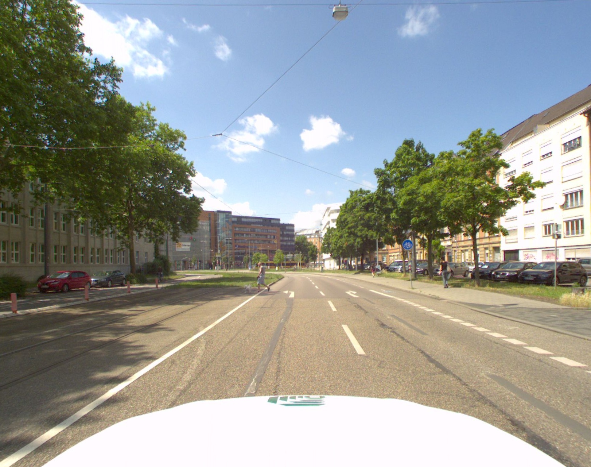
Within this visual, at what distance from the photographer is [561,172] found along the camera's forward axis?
36213 millimetres

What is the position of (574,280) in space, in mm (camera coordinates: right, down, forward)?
(15649, 2649, 19929)

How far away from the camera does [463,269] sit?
111ft

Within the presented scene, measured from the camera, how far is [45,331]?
27.9 feet

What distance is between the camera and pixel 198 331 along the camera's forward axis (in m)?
8.27

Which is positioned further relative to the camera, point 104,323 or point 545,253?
point 545,253

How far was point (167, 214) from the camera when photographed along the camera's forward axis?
40.5m

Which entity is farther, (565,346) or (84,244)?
(84,244)

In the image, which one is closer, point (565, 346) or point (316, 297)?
point (565, 346)

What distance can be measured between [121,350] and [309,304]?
304 inches

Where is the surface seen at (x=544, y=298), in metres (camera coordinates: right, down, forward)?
(9.55, 2.52, 13.58)

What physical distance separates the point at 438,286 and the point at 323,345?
16287 millimetres

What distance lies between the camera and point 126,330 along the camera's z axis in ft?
28.1

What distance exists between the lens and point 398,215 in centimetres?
2579

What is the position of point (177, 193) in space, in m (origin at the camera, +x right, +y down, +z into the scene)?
(-12.04, -3.95, 36.18)

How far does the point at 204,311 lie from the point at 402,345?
7190 mm

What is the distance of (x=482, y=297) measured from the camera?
15.1 meters

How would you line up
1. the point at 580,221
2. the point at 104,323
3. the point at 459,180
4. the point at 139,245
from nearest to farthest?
the point at 104,323
the point at 459,180
the point at 580,221
the point at 139,245

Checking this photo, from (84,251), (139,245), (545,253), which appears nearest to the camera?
(545,253)

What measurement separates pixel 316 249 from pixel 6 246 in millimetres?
56574

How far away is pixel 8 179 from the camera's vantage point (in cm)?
2155

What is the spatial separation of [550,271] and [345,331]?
17.0 m

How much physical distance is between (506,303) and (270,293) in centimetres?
1075
